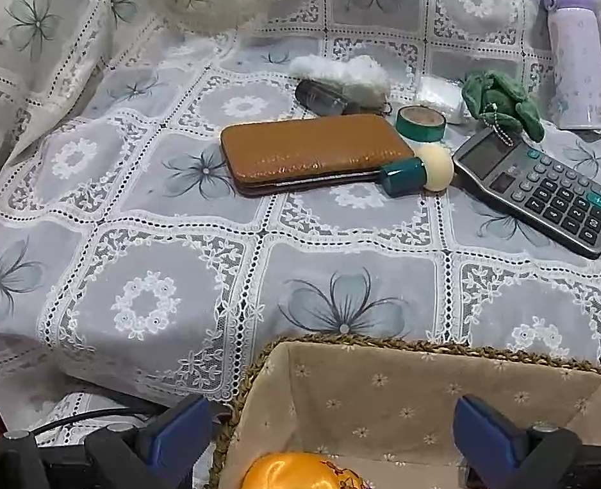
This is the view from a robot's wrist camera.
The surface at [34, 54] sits 36.8 cm from the camera.
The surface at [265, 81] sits 49.7 cm from the camera.
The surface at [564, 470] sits 7.0 cm from the camera.
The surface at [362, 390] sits 26.0 cm from the camera.
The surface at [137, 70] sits 50.6 cm from the camera.
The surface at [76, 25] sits 40.1 cm from the camera.
